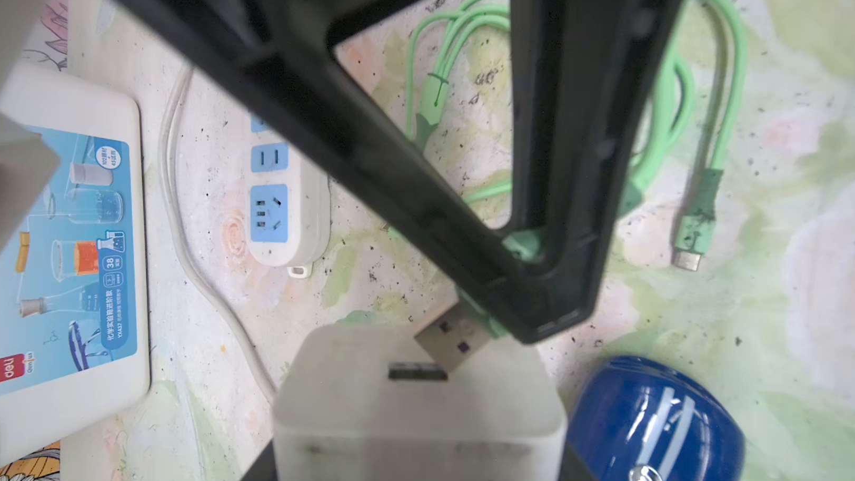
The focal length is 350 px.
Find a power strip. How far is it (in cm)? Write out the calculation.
Location: (288, 213)
Edges: (247, 195), (329, 199)
Size in pixels = √((329 - 247)² + (199 - 195)²) = 82 px
Physical size ≈ 5.3 cm
Depth = focal length · physical size / size in pixels = 350 · 5.3 / 82 = 22.6 cm
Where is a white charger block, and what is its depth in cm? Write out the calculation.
Location: (417, 465)
Edges: (274, 439), (563, 439)
Size in pixels = 563 - 274 = 289 px
Physical size ≈ 5.0 cm
Depth = focal length · physical size / size in pixels = 350 · 5.0 / 289 = 6.1 cm
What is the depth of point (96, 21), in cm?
39.0
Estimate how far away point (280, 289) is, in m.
0.26
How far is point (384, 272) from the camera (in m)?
0.22
